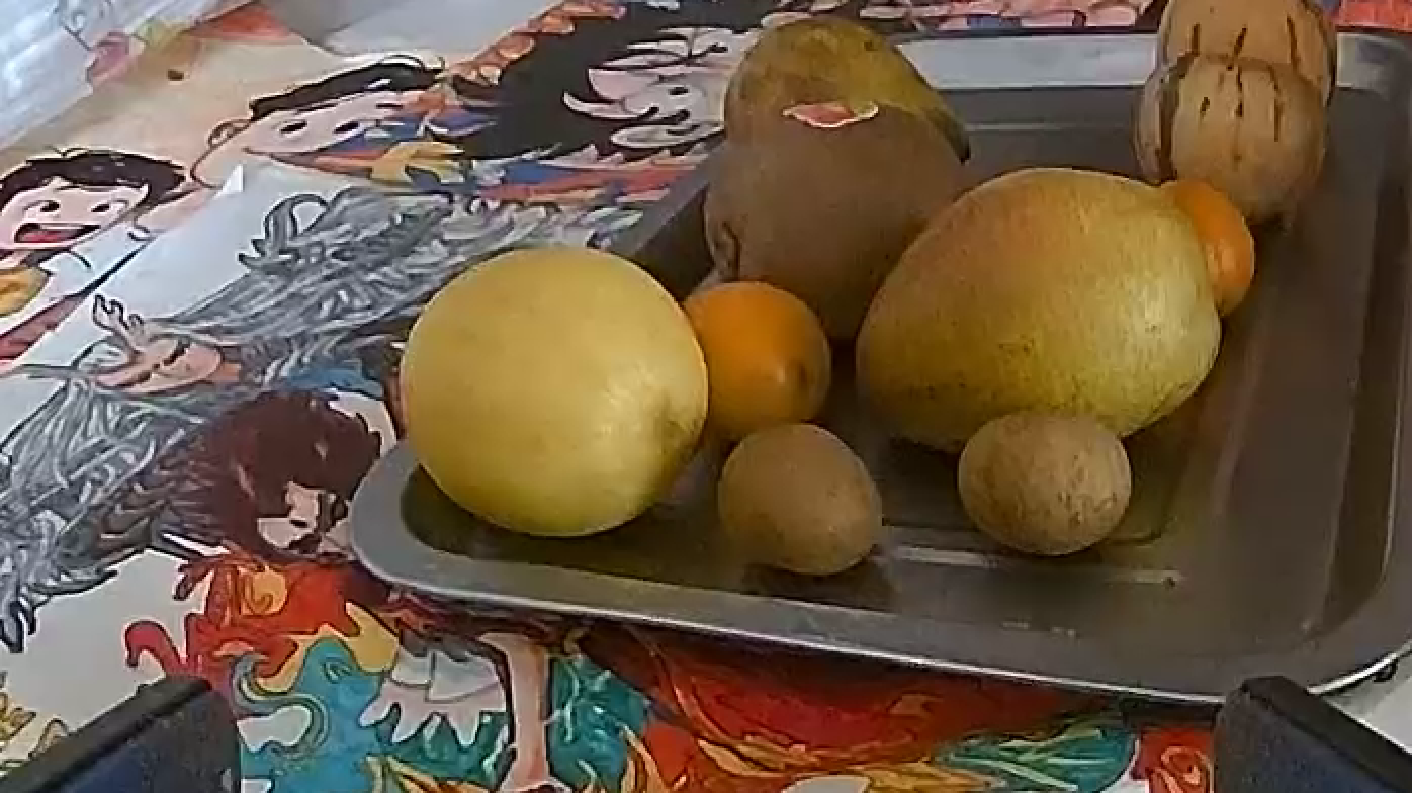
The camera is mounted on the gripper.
Moving the large yellow-orange fruit seen at [557, 379] horizontally to reach the small brown round fruit seen at [1038, 480]: right or left?
1: left 2: right
=> 2
Compared with 3 inches, is the small brown round fruit seen at [1038, 480] wider?
1: No 2: Yes
=> 1
